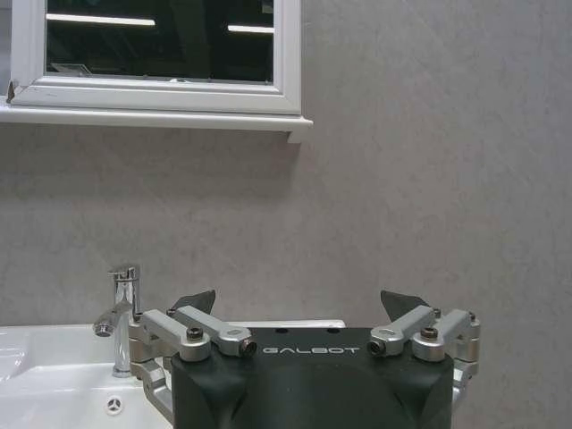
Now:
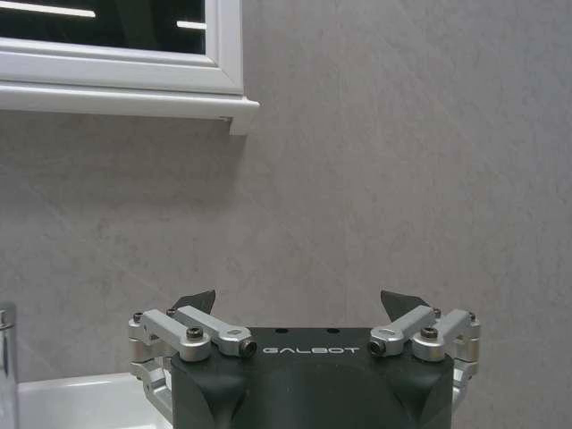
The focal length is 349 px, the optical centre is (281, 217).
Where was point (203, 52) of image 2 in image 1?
[271, 83]
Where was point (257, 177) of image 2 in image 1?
[309, 176]
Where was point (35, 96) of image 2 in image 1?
[157, 119]
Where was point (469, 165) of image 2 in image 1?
[491, 168]
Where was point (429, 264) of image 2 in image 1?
[451, 251]
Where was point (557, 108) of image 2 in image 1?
out of view
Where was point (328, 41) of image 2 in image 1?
[369, 65]
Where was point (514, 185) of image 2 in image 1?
[533, 186]
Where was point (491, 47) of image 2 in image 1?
[516, 64]
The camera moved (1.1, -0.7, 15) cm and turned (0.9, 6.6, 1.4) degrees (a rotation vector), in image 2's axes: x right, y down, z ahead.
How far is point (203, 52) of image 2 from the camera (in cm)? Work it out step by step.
Same point in image 1: (271, 83)
Lens distortion: small
Without the rotation = (271, 83) rotated by (-0.9, -6.6, -1.4) degrees = (227, 89)
Parallax in y = 89 - 52 = 37 px
Pixels from centre = 89 - 217 = -128 px
Depth = (focal length * move down - pixels from centre * move ahead) / parallax = (349 * (-0.7) - (-128) * 15) / 37 = (-244.3 - (-1920)) / 37 = 1675.7 / 37 = 45.3 cm
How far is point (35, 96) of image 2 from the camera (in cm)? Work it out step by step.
Same point in image 1: (157, 119)
Lens distortion: small
Without the rotation = (157, 119) rotated by (-0.9, -6.6, -1.4) degrees = (108, 124)
Parallax in x = 108 - 35 = 73 px
Pixels from centre = 108 - 281 = -173 px
Depth = (focal length * move right - pixels from centre * move ahead) / parallax = (349 * 1.1 - (-173) * 15) / 73 = (383.9 - (-2595)) / 73 = 2978.9 / 73 = 40.8 cm
